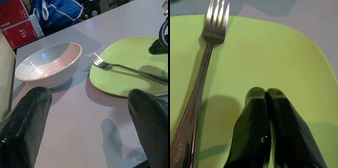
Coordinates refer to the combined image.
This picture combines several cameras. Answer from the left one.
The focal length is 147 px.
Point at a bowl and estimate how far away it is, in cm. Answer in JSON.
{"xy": [49, 65], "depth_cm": 38.7}
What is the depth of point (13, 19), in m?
0.702
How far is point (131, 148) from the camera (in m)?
0.188
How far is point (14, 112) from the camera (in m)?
0.067
